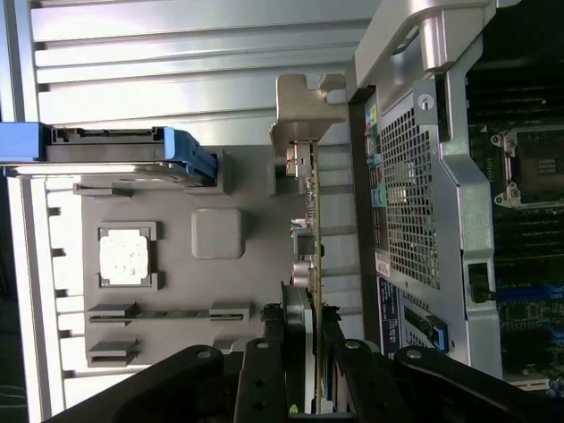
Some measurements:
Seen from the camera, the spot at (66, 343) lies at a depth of 34 cm.
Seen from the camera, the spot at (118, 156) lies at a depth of 18 cm.
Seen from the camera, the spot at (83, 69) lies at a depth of 34 cm.
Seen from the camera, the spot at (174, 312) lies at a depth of 32 cm.
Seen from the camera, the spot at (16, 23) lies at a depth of 34 cm.
